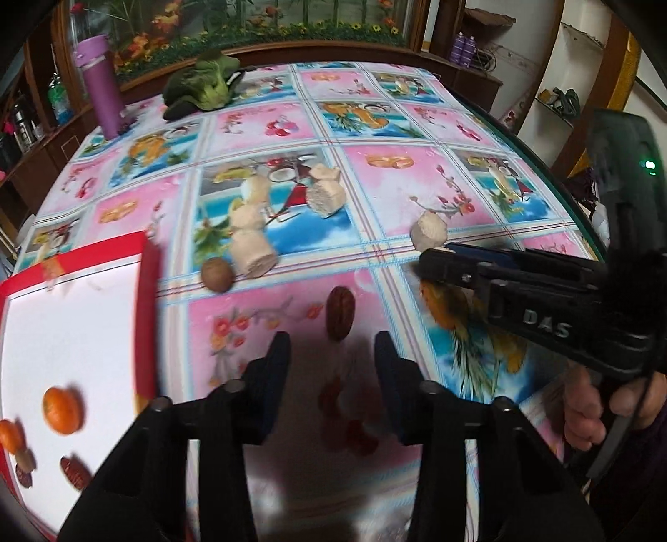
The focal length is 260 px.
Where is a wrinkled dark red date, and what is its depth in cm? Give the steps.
Pixel: (341, 302)
Opposite edges: (338, 341), (341, 286)
Size in the image = sqrt((341 - 338)^2 + (341 - 286)^2) = 55 px
Actual size ≈ 3.1 cm
Distance from the camera = focal length * actual size / size in the image = 260 * 3.1 / 55 = 14.7 cm
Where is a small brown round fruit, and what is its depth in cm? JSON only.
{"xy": [216, 273], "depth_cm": 14.2}
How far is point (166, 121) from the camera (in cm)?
29.4
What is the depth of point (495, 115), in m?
1.156
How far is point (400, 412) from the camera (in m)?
0.070
